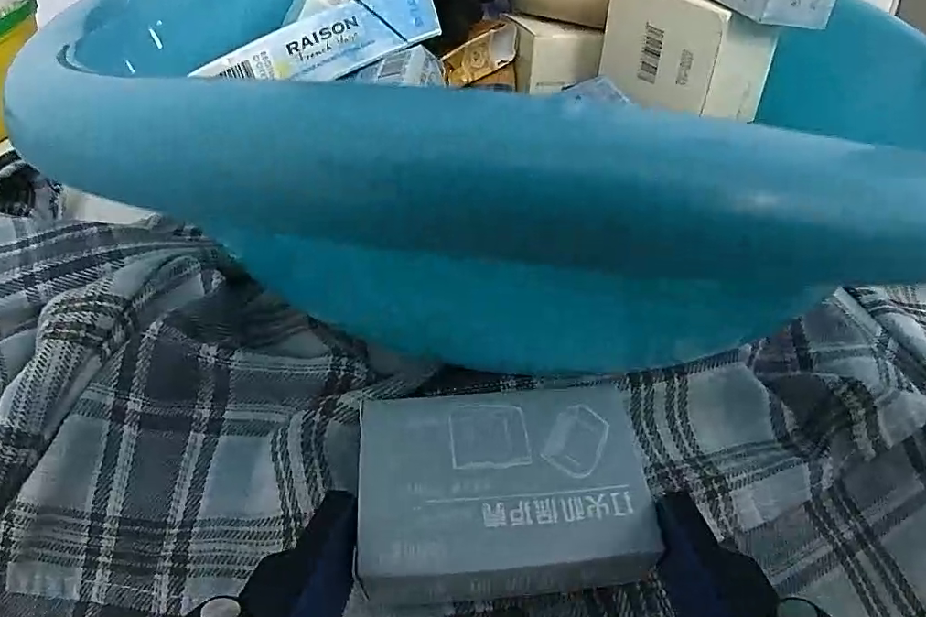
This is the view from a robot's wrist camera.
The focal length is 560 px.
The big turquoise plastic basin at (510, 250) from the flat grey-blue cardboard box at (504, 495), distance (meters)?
roughly 0.072 m
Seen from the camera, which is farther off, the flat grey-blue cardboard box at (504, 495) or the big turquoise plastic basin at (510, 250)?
the flat grey-blue cardboard box
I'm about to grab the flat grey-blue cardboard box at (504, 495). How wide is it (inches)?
roughly 2.4 in
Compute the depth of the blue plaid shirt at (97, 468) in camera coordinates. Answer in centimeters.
roughly 12.2 cm
